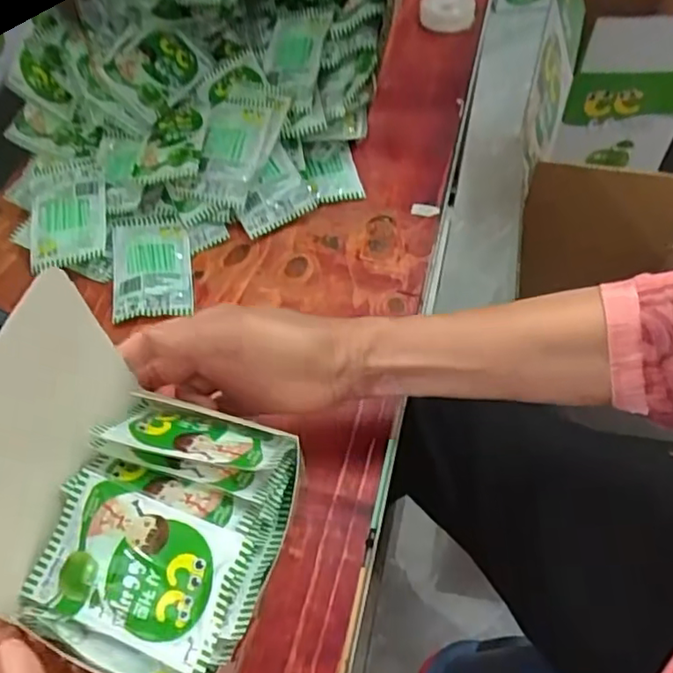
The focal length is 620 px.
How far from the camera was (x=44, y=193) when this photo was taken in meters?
0.567

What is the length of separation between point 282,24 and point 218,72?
0.084 meters

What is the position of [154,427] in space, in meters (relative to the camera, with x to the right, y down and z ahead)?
(-0.104, 0.052, 0.357)

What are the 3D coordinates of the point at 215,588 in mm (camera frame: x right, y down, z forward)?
(-59, 123, 305)

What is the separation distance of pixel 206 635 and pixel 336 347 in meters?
0.169

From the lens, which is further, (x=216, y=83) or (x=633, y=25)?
(x=633, y=25)

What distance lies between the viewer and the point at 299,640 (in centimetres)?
37.4

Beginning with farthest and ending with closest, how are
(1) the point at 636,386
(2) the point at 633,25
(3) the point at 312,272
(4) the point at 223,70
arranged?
(2) the point at 633,25, (4) the point at 223,70, (3) the point at 312,272, (1) the point at 636,386

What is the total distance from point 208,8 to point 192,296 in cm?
31.9

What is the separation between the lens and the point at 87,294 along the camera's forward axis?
1.796 ft

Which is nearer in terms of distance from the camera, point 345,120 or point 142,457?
point 142,457

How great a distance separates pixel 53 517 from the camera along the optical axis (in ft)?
1.105

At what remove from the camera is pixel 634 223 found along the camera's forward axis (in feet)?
2.463

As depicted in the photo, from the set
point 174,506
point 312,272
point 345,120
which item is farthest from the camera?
point 345,120

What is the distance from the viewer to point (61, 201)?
0.560 m

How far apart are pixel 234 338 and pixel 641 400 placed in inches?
9.72

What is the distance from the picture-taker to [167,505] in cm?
32.5

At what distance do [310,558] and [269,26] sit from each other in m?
0.536

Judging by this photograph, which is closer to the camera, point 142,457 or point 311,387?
point 142,457

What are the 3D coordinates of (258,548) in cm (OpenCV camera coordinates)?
(-4.1, 11.1, 32.9)

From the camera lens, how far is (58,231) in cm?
54.5

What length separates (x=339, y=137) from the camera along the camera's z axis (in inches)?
23.76

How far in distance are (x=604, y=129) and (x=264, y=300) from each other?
849 mm
